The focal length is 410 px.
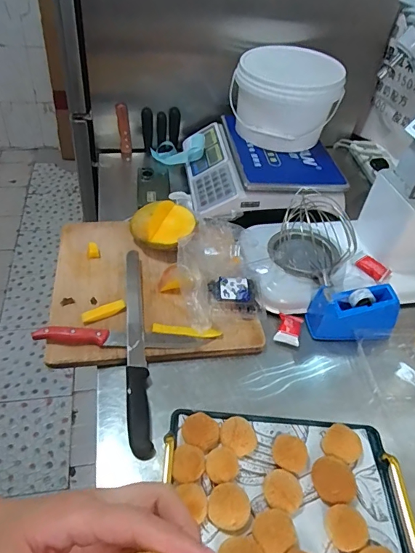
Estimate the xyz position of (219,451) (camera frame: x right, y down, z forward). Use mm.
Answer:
(16, 231, 555)

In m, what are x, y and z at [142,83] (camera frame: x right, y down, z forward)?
(-0.219, -0.647, 1.351)

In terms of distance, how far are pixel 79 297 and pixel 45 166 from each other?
1.72 meters

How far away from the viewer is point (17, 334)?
1512mm

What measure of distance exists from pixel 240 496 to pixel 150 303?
1.121 ft

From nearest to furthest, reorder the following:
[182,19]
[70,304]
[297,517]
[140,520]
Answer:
[140,520] < [297,517] < [70,304] < [182,19]

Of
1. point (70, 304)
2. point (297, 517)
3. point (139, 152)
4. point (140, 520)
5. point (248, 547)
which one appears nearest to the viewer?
point (140, 520)

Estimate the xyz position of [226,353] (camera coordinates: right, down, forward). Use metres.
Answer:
(0.030, 0.126, 0.679)

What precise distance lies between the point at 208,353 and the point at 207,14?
1171 mm

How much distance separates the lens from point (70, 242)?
31.47 inches

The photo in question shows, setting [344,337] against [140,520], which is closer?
[140,520]

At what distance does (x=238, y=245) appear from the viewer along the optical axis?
0.82 m

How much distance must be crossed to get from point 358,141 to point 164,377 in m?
0.87

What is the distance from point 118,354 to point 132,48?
118.7 cm

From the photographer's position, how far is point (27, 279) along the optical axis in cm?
169.7

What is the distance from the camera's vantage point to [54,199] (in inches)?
79.87

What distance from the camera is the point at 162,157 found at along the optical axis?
3.523 ft

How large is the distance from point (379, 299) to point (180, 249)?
347 millimetres

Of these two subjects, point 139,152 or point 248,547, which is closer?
point 248,547

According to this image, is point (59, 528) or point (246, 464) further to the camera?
point (246, 464)

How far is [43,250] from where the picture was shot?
1820mm

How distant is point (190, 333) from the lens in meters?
0.68

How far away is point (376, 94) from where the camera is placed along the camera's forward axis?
110.5 centimetres
